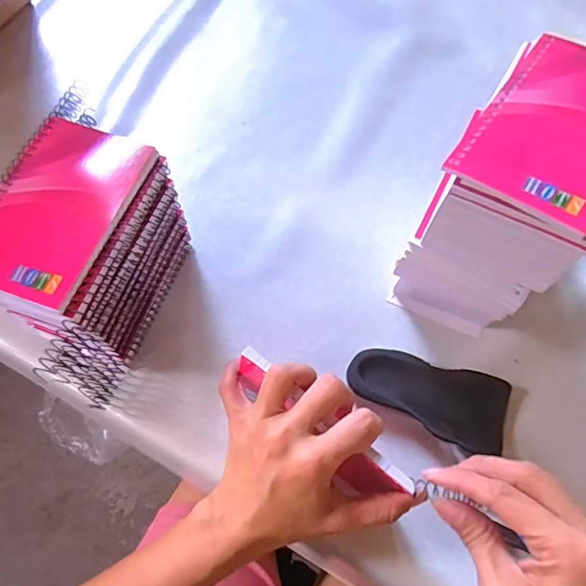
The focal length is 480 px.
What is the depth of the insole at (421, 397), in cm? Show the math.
Edge pixels: (346, 380), (505, 423)
Real span: about 12.5 cm
Span in the image = sqrt((505 - 346)^2 + (423 - 380)^2) = 165 px
Depth = focal length * real span / span in the image = 480 * 12.5 / 165 = 36.4 cm
